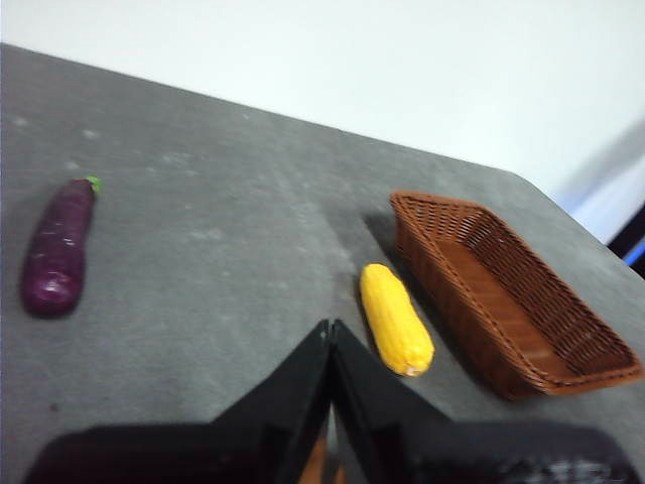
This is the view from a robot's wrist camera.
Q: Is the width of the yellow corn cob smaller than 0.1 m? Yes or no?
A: yes
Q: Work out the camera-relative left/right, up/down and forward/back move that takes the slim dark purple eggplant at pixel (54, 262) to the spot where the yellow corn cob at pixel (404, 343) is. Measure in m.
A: 0.240 to the right / 0.071 down / 0.084 forward
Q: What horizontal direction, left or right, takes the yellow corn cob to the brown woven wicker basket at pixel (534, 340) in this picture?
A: right
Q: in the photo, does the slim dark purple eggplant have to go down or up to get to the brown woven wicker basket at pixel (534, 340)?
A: down
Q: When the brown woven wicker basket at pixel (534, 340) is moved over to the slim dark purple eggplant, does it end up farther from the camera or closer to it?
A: closer
